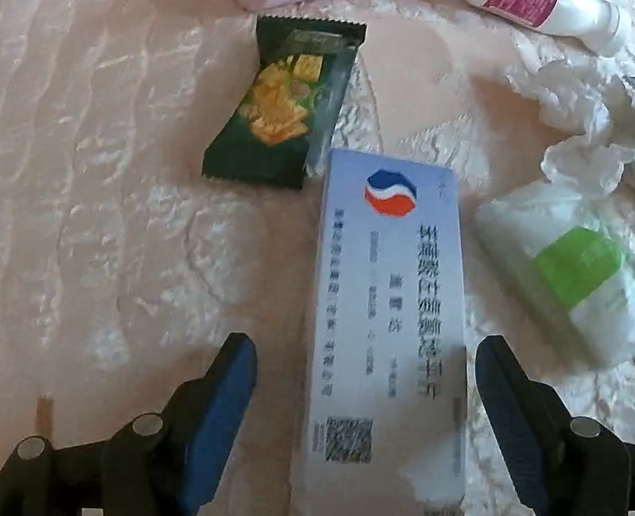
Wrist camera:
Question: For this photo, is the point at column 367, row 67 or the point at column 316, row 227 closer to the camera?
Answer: point at column 316, row 227

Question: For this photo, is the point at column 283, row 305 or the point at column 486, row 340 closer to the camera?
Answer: point at column 486, row 340

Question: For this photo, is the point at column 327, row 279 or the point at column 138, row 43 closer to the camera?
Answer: point at column 327, row 279

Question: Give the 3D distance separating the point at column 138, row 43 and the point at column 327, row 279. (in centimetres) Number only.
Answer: 16.4

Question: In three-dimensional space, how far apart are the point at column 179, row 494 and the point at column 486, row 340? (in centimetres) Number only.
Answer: 8.6

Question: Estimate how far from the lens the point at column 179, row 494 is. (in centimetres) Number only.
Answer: 6.6

